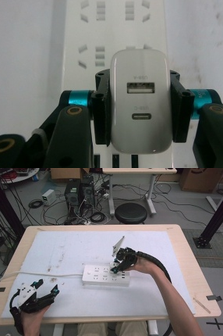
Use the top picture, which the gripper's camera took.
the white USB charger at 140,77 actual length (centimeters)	5.9
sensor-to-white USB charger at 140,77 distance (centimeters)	9.6
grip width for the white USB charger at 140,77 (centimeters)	3.3
